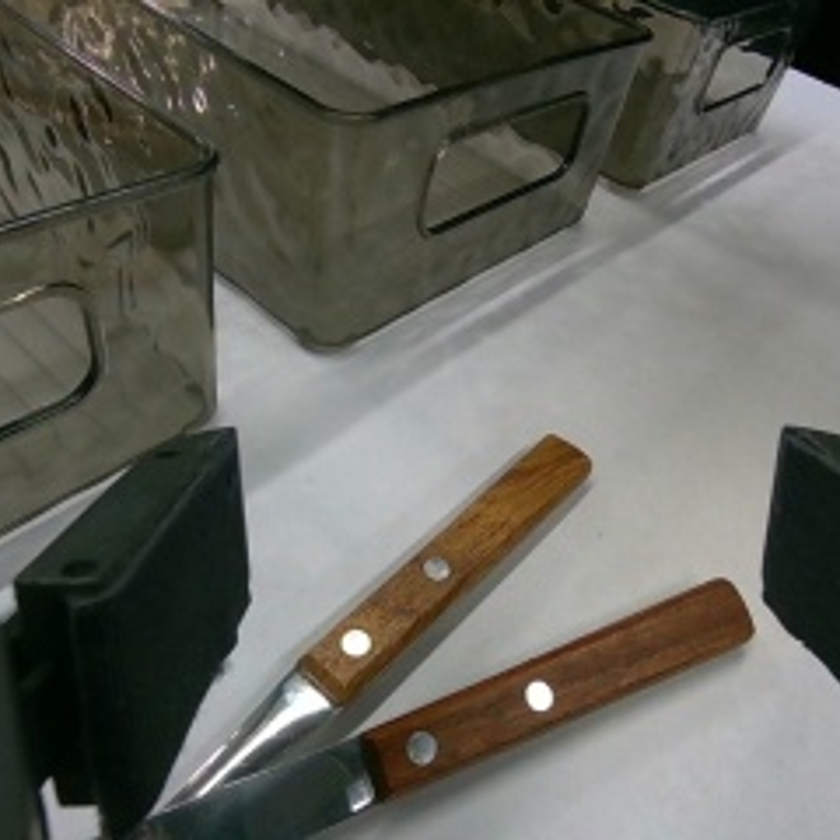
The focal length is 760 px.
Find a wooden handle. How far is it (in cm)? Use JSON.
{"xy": [393, 617], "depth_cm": 16.3}
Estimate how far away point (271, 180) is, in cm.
20.5
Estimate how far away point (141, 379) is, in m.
0.17
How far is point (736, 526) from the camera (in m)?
0.21
